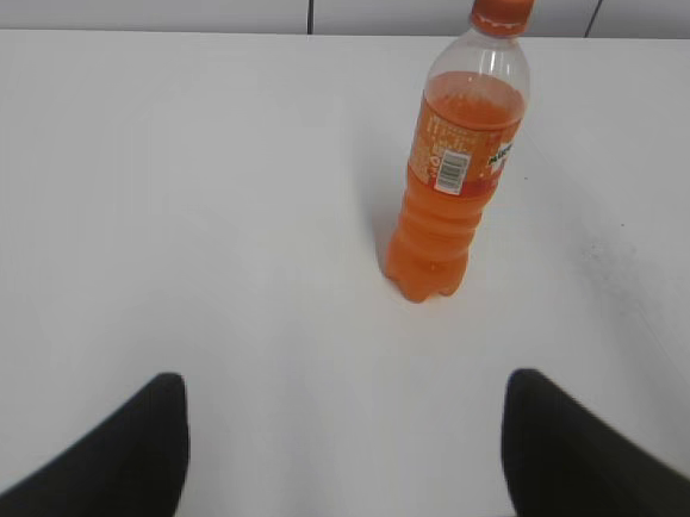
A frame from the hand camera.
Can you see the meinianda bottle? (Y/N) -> Y.
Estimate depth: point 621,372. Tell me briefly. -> In this image, the depth of point 621,372 is roughly 13.9 inches.
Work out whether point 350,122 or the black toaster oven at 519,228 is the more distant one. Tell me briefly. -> I don't see the black toaster oven anywhere in the frame.
